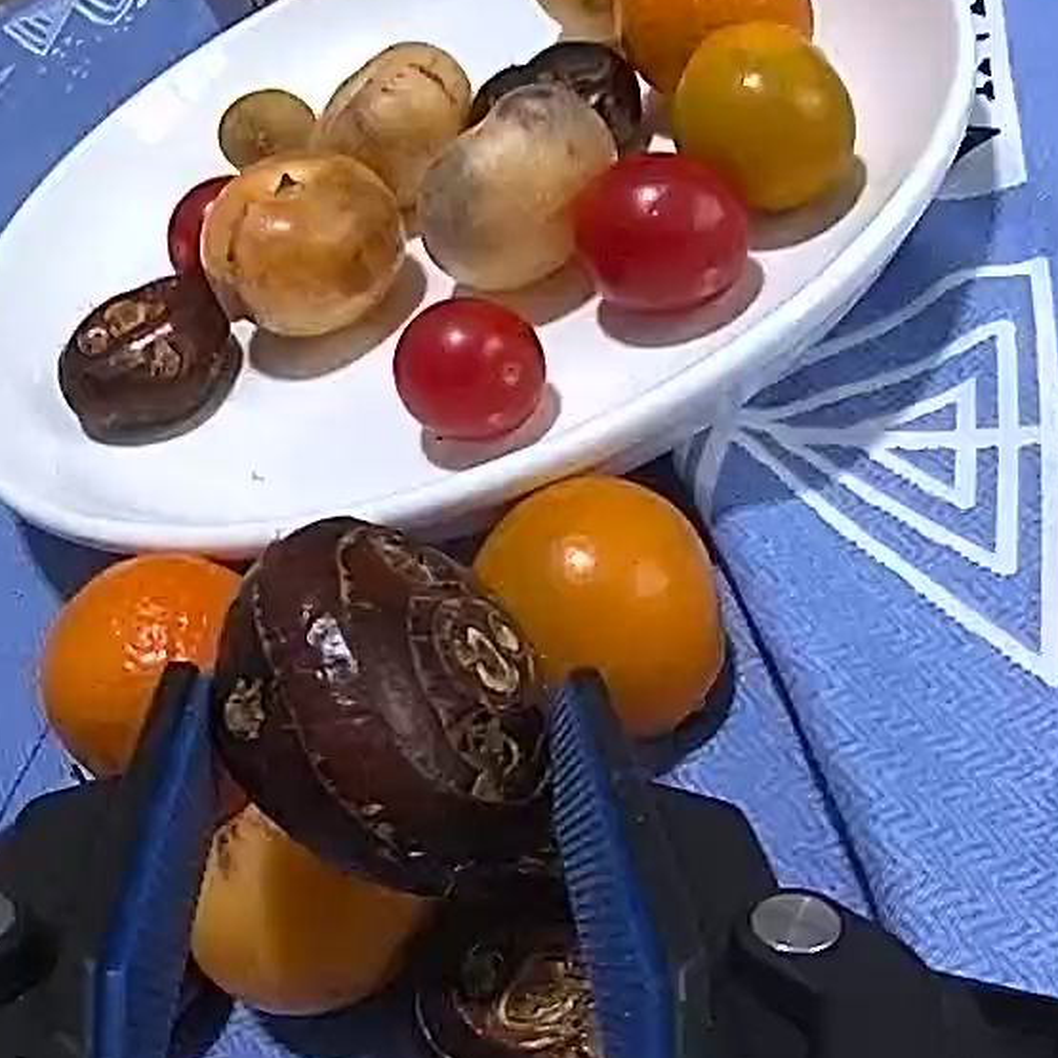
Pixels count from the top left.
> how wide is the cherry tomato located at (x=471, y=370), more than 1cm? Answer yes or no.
Yes.
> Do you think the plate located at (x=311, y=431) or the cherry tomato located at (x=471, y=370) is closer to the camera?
The cherry tomato is closer.
